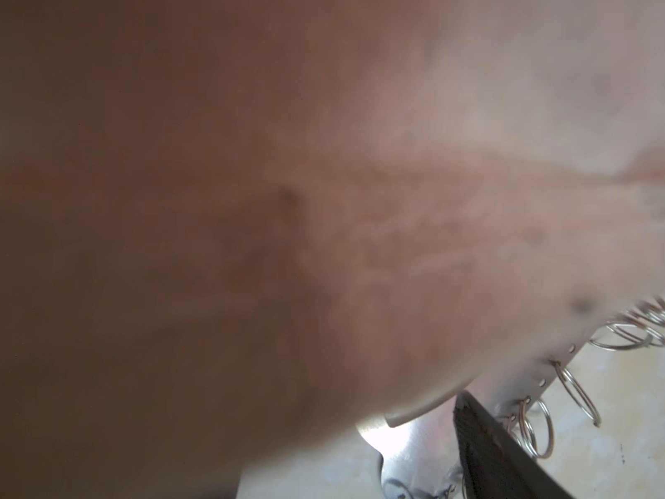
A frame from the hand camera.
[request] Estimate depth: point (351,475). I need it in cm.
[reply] 11.8
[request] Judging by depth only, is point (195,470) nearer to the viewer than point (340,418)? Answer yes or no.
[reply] yes
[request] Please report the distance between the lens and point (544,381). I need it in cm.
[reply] 12.7
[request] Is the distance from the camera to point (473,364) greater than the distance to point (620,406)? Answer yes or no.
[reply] no
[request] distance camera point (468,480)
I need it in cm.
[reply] 8.3
